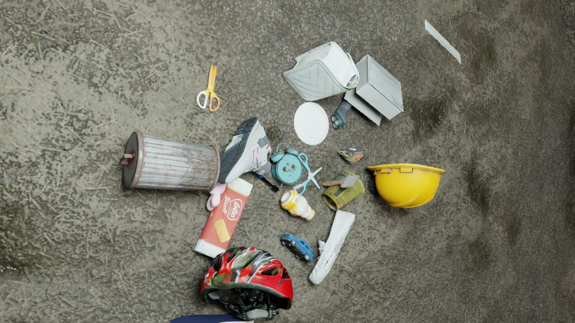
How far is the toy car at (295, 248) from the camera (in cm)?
121.6
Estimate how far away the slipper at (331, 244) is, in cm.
126.9
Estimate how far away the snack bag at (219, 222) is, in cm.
109.9
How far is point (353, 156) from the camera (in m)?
1.32
